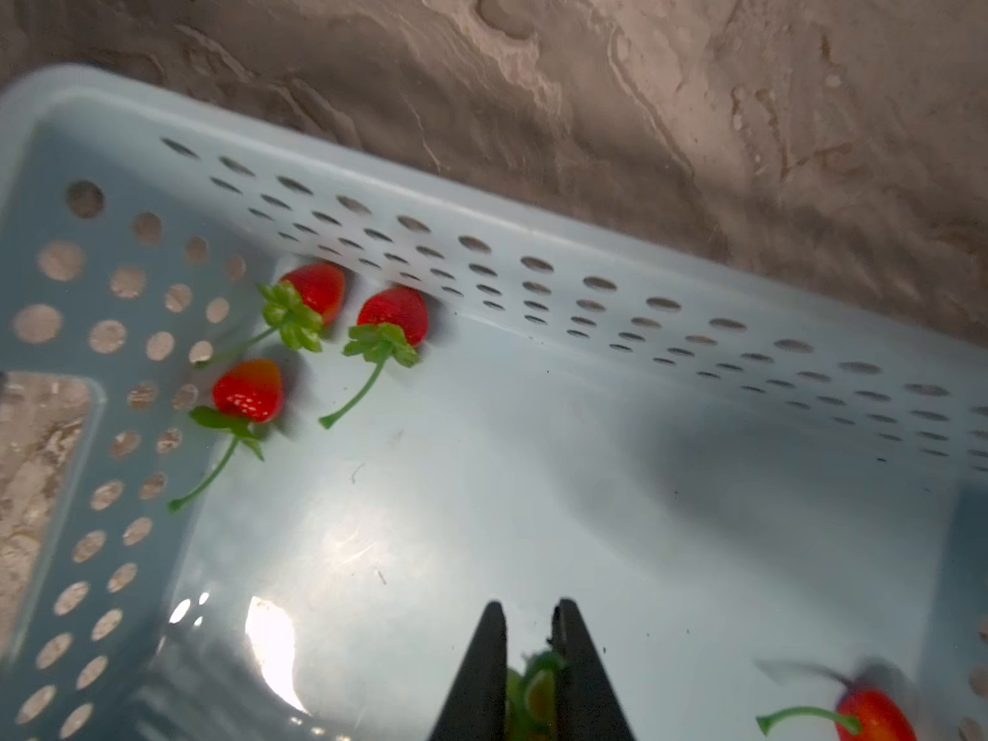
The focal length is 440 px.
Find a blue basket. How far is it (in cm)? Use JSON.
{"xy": [666, 441], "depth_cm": 16.5}
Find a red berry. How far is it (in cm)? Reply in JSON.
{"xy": [247, 392], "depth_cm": 15.4}
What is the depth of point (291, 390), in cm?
16.9
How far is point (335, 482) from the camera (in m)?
0.166
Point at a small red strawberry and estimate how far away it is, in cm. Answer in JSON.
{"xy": [390, 330], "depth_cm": 14.7}
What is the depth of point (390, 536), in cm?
16.5
